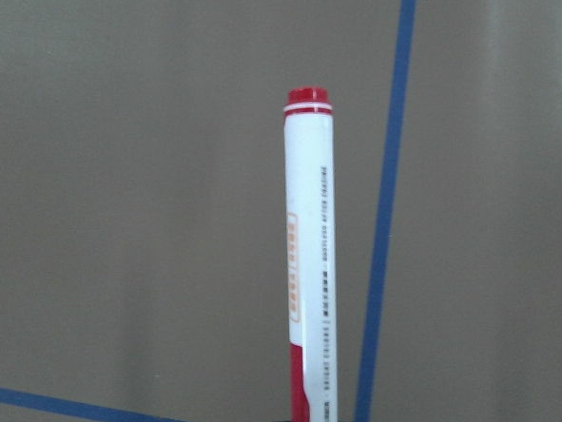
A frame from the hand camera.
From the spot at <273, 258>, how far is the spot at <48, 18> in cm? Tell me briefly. Close to 23.6 centimetres.
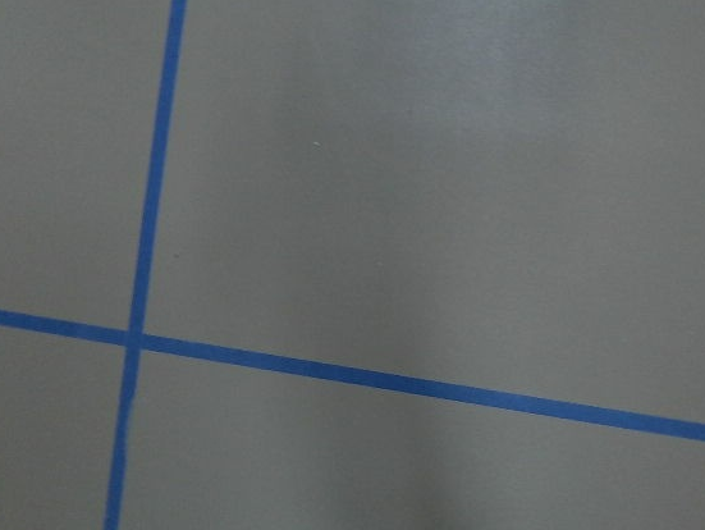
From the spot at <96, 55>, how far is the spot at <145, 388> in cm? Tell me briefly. Close to 21.7 centimetres.
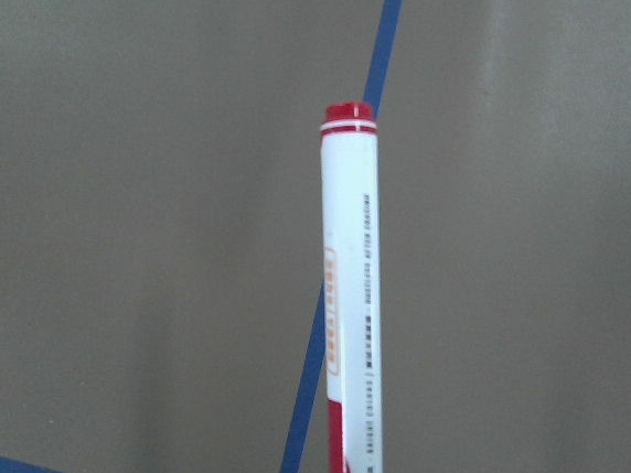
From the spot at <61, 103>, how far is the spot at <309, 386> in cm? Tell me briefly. Close to 21.9 centimetres.
